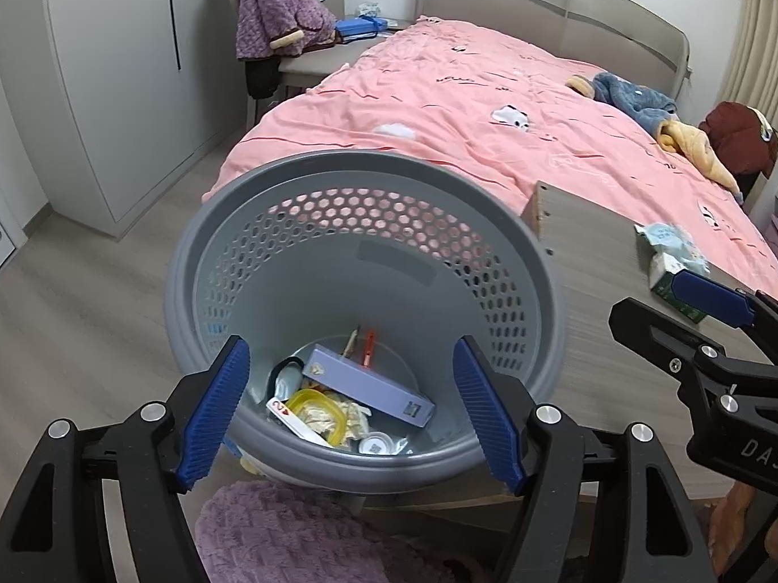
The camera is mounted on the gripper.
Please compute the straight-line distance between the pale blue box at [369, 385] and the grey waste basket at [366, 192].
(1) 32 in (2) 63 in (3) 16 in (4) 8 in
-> (4)
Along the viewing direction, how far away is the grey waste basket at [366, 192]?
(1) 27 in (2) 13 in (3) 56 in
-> (2)
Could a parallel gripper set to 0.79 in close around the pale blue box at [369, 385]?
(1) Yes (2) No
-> (2)
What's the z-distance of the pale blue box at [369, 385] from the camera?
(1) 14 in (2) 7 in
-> (1)
